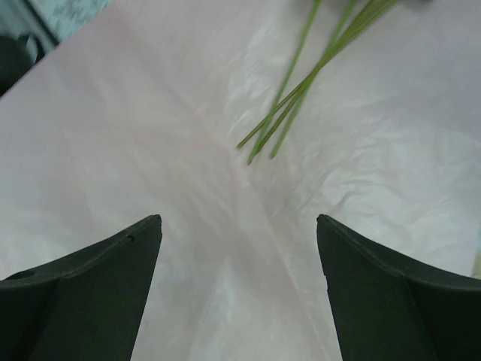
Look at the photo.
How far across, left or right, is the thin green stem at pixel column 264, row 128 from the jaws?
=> About 31 millimeters right, I think.
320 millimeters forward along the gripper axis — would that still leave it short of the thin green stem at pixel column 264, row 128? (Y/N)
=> N.
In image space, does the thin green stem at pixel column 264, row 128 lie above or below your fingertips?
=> The thin green stem at pixel column 264, row 128 appears above the fingertips in the image.
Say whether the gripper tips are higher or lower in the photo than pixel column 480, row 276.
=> The gripper tips are higher in the photo.
